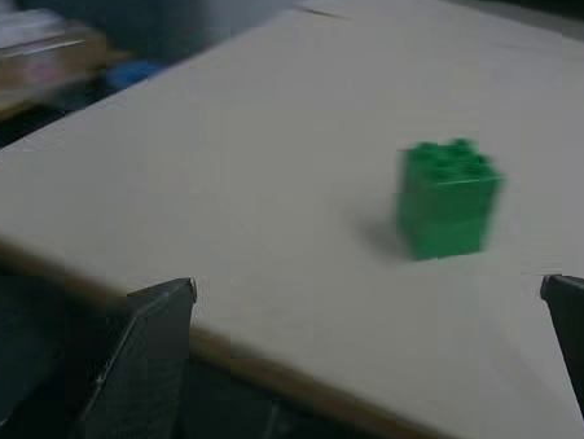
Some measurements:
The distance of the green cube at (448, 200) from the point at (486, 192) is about 1.5cm.
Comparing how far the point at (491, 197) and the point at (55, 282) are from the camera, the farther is the point at (55, 282).
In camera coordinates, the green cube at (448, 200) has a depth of 19.1cm.
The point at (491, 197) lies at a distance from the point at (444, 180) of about 2.0cm.
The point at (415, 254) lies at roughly 21.0cm from the camera.
